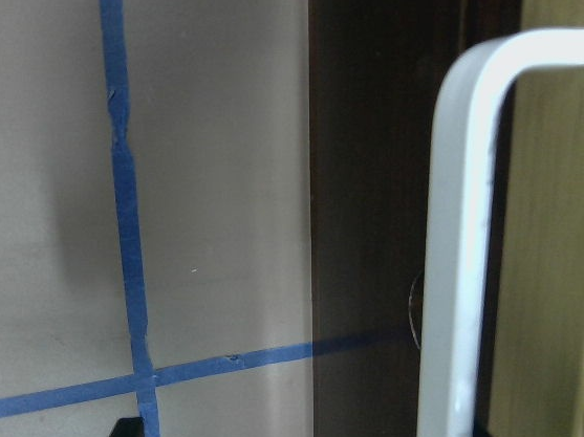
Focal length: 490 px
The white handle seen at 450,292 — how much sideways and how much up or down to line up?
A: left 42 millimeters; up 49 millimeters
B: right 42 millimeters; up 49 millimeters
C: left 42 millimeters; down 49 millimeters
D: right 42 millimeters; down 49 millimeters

B

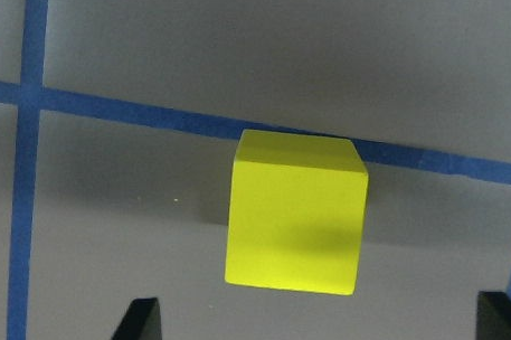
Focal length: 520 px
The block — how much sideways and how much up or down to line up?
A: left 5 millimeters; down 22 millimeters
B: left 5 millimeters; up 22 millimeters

B

